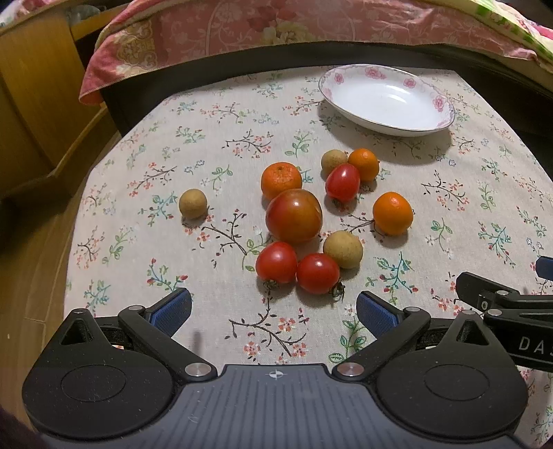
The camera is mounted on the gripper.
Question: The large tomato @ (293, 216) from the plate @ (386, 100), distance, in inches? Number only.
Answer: 10.0

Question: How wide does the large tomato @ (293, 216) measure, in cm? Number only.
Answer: 4.1

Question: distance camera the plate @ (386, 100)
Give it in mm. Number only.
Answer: 301

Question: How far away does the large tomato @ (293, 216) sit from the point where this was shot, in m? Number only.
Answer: 0.179

